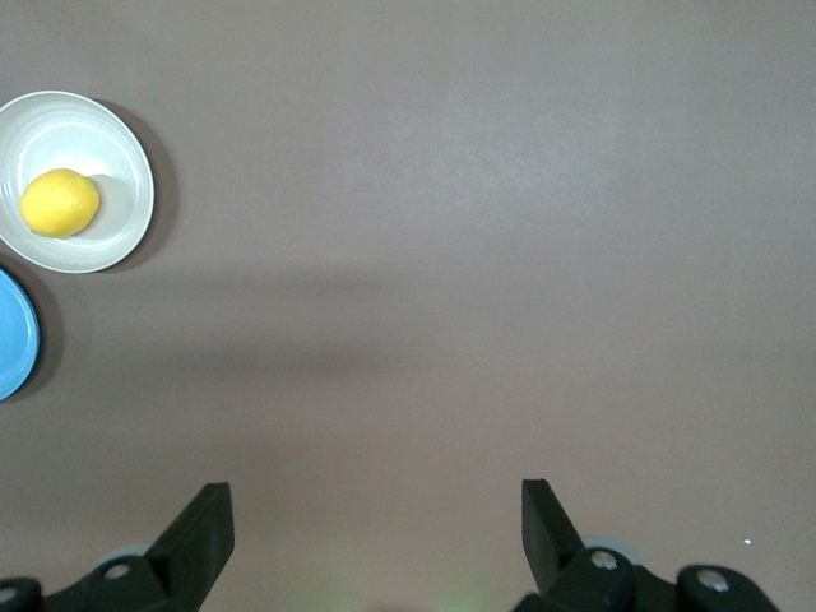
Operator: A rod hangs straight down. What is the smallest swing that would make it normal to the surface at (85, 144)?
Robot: 3°
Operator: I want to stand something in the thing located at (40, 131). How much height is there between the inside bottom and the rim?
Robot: 0.6 inches
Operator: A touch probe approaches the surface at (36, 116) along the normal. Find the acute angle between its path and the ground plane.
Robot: 64°
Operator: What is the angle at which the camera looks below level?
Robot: 80°
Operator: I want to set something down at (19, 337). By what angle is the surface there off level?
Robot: 11°
